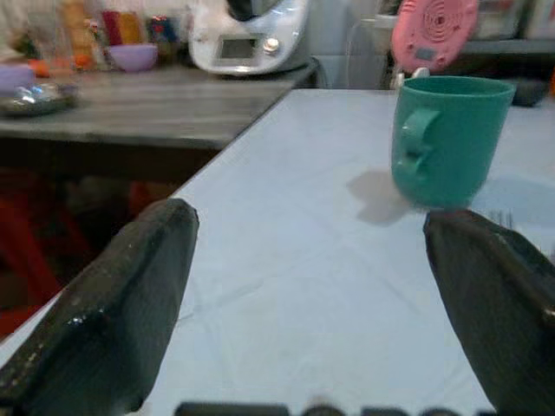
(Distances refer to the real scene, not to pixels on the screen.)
Query: How far is the point at (360, 350) located from the point at (222, 153)?
Result: Roughly 30.1 centimetres
Query: How far does the point at (332, 255) sit from the point at (91, 277)?
Result: Roughly 19.7 centimetres
Query: How much more depth does the point at (199, 388) have than the point at (494, 311)?
Result: Roughly 9.1 centimetres
